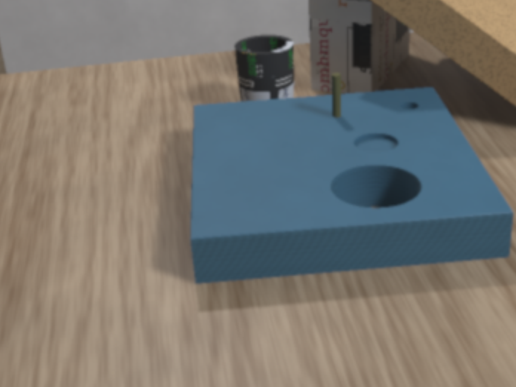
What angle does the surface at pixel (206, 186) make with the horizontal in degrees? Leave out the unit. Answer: 0
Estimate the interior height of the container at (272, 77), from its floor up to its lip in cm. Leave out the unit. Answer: 4.2
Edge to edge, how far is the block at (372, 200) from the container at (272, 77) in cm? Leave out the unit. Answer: 2.2
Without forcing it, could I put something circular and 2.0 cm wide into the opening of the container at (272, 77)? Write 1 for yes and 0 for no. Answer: 1
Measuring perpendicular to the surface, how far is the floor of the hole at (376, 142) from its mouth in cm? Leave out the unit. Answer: 0.3
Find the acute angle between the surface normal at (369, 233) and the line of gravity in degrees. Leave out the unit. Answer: 90
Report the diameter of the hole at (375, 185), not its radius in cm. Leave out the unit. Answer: 4.3
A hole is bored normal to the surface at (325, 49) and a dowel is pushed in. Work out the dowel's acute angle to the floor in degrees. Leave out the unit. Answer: 0
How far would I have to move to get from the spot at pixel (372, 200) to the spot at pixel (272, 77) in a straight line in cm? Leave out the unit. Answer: 12.8
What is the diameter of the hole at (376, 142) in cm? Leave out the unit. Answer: 2.4
